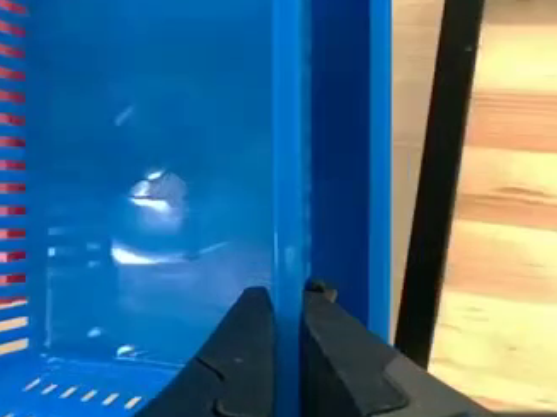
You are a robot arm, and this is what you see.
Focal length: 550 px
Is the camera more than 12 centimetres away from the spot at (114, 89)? Yep
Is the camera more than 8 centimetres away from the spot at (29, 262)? Yep
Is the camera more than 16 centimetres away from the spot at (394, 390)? Nope
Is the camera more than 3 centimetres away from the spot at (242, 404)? Yep
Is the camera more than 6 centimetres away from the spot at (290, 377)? Yep
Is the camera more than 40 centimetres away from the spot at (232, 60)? Nope
